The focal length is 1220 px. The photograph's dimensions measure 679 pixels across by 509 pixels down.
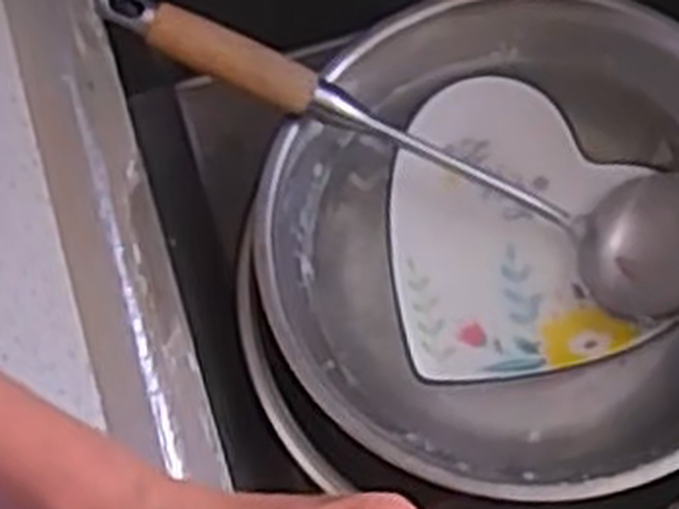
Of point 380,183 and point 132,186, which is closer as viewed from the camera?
point 132,186

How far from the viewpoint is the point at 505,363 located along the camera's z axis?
0.67 metres

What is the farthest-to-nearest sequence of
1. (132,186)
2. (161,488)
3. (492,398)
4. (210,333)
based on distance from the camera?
1. (210,333)
2. (492,398)
3. (132,186)
4. (161,488)

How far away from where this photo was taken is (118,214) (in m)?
0.61

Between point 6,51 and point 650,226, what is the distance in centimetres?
36.3

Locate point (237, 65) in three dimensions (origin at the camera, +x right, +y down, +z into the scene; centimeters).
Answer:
(-5.2, -9.8, 63.9)

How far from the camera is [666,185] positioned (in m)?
0.69

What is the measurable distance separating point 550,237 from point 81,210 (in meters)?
0.27

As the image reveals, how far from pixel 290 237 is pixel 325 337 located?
5.8 centimetres

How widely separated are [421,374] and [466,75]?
0.600ft

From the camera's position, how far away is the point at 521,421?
67.4 centimetres

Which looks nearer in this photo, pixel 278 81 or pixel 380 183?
pixel 278 81

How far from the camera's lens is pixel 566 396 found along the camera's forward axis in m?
0.68

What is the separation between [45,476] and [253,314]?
1.025ft

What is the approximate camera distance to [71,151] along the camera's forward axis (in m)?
0.62

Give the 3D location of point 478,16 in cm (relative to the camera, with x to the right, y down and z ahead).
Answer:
(7.9, -13.6, 69.6)

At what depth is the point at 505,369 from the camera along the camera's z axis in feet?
2.20

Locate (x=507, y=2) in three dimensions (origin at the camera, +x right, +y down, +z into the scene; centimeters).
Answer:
(9.6, -14.3, 69.2)

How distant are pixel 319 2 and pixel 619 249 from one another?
320mm

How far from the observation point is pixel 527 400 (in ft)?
2.23

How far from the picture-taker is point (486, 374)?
0.67 m

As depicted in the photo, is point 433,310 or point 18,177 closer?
point 18,177

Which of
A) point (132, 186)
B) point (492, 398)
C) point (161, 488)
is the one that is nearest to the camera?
point (161, 488)
